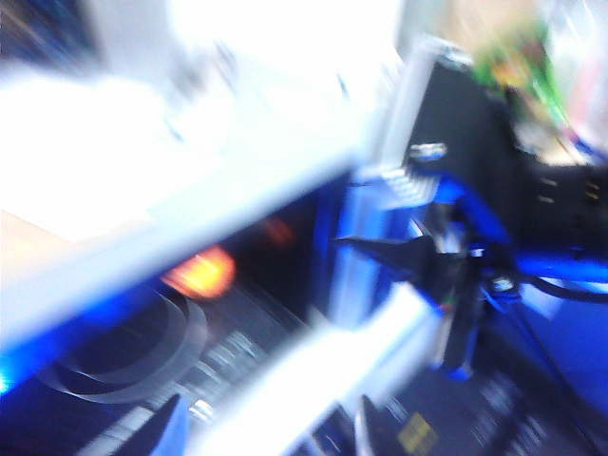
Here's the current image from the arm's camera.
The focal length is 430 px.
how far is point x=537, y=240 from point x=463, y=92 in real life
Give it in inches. 3.1 in
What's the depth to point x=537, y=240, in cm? 20.3 cm
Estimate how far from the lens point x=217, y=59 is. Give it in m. 0.473 m
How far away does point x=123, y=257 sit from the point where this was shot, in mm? 255 mm
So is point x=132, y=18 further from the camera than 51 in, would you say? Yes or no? no
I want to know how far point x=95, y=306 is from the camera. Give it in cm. 23.3 cm
